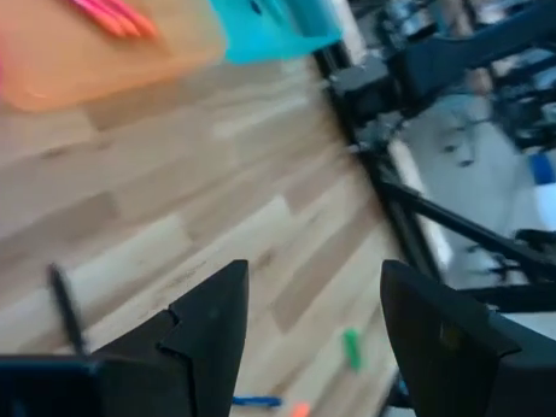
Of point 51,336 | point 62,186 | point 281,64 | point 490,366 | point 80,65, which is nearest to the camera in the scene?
point 490,366

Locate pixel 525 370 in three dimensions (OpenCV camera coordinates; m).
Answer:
(0.035, 0.023, 0.053)

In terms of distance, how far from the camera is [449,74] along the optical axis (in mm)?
502

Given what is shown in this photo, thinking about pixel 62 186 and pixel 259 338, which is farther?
pixel 259 338

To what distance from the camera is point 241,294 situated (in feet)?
0.295

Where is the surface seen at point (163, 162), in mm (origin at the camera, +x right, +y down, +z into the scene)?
(-107, -43, 366)

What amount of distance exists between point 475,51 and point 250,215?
0.350 m

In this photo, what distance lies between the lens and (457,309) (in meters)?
0.075

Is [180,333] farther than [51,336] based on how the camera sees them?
No

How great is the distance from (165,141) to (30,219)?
0.137 metres

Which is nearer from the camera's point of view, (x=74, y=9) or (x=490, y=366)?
(x=490, y=366)

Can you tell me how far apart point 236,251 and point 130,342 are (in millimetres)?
345

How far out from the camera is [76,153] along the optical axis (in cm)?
31.2

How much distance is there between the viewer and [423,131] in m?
2.905

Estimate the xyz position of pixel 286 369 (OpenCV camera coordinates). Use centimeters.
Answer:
(0.9, 17.2, 41.5)

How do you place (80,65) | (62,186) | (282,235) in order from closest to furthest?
(62,186) < (80,65) < (282,235)

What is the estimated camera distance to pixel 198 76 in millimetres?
420

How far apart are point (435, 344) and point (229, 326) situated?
0.041 meters

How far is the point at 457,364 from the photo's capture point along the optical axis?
0.069 metres

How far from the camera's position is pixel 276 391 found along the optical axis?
399mm

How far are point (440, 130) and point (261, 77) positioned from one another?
9.831 ft

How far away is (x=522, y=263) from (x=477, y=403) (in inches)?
22.78

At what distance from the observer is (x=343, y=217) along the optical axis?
551mm
